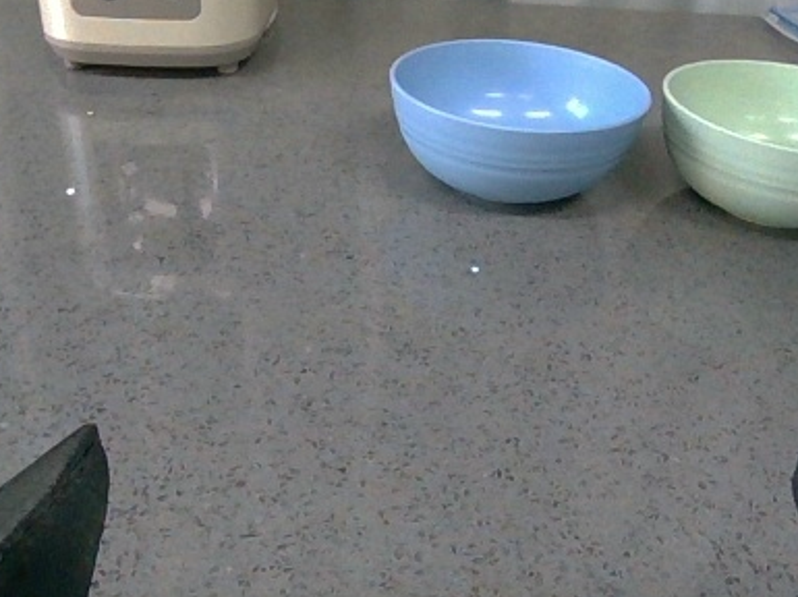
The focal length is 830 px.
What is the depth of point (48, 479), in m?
0.086
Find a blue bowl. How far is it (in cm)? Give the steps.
Position in the image: (475, 135)
Edges: (399, 121), (641, 121)
Span in pixels = 641 - 399 = 242 px
Actual span ≈ 11.4 cm
Depth = focal length · actual span / span in pixels = 830 · 11.4 / 242 = 39.1 cm
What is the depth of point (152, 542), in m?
0.241
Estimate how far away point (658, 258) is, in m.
0.392
